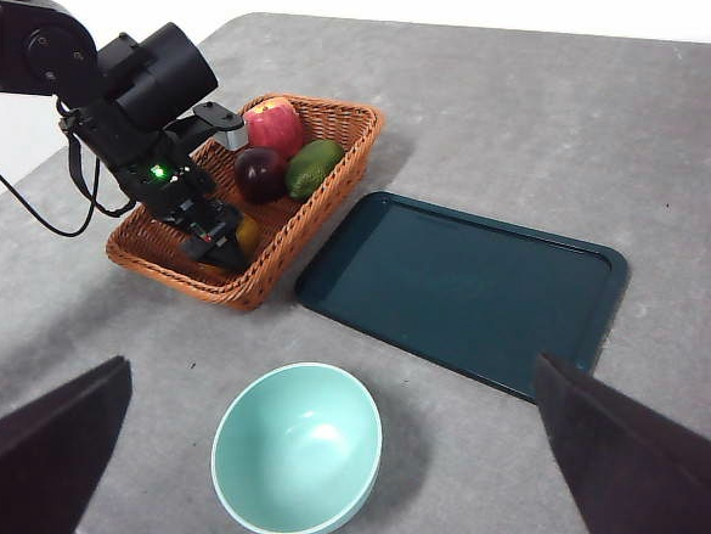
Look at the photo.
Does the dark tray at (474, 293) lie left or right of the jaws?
right
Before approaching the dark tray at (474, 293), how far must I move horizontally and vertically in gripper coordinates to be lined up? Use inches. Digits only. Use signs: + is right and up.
(5.0, -5.8)
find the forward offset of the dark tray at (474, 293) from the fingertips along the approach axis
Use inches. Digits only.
13.1
